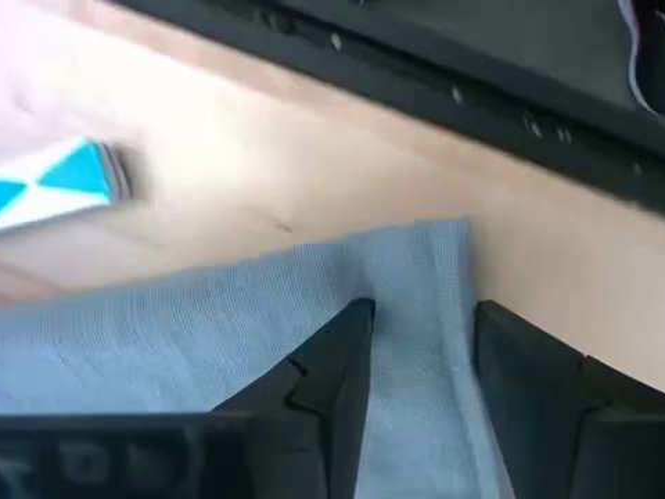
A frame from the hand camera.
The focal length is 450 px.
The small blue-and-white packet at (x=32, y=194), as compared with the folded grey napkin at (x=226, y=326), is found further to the left in the image.
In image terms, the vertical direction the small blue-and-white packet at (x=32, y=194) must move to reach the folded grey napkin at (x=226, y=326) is down.
